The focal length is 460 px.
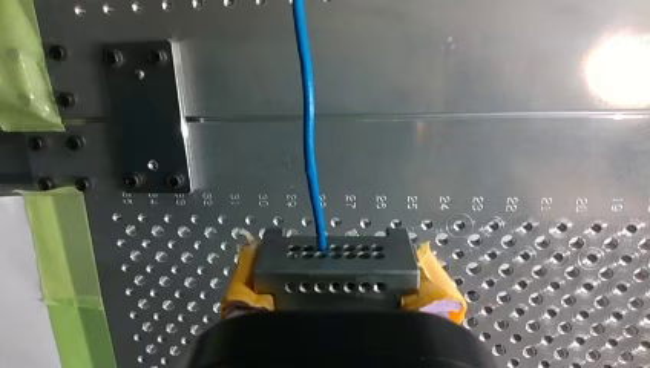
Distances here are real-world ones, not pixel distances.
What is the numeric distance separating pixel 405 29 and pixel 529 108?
0.085m

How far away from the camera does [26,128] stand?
32.4 centimetres

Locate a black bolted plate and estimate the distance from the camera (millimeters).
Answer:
(146, 115), 303 millimeters

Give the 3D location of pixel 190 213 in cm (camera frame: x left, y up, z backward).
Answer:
(9.6, -1.2, -32.4)

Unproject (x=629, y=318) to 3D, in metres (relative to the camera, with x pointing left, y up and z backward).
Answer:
(-0.194, -0.078, -0.296)

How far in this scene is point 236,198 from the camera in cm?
31.5

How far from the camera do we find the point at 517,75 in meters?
0.264

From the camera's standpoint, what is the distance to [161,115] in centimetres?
30.1

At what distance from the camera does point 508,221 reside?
29.0 centimetres

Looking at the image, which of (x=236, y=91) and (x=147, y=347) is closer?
(x=236, y=91)

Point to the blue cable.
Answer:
(308, 115)

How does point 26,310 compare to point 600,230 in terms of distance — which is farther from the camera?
point 26,310

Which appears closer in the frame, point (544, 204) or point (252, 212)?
point (544, 204)

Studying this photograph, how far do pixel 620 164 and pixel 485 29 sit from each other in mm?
111

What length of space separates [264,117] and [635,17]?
215 millimetres

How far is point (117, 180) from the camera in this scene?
0.324m

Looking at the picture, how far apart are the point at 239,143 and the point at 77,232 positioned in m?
0.147

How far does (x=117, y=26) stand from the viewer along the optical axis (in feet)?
0.959

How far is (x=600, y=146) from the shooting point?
26.8cm
